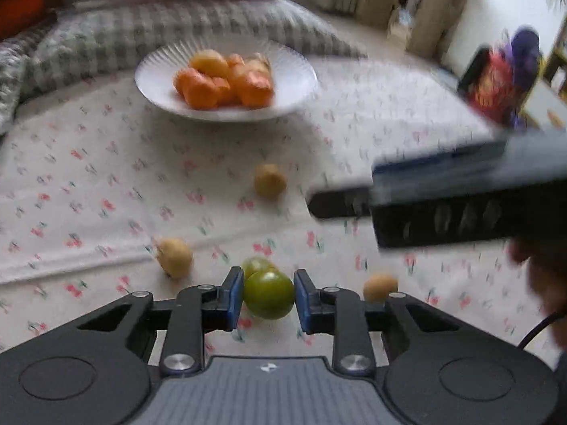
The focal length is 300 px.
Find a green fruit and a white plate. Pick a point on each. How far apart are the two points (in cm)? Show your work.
Green fruit: at (269, 291), depth ≈ 13.9 cm
White plate: at (293, 75), depth ≈ 34.4 cm
Gap in the image plane ≈ 20.4 cm
Depth gap = 34.4 - 13.9 = 20.5 cm
Straight-line distance = √(gap in the image plane² + depth gap²) = √(20.4² + 20.5²) = 28.9 cm
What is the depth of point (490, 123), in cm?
124.5
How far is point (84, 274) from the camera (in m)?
0.188
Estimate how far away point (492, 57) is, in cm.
110.4
